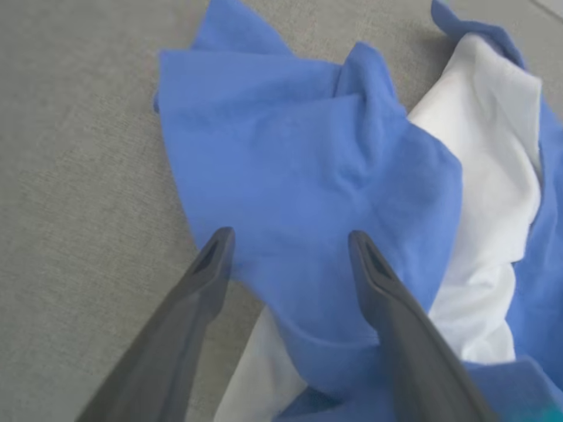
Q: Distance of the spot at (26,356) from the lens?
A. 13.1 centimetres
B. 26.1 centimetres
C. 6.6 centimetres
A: A
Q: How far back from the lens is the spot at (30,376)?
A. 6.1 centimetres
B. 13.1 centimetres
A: B
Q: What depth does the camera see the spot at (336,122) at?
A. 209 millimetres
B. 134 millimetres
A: B
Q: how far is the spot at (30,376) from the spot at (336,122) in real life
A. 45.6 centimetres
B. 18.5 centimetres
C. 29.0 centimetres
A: B
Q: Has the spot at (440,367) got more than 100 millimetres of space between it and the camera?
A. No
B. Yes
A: A
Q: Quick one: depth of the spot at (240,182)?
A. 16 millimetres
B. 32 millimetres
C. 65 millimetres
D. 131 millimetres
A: D
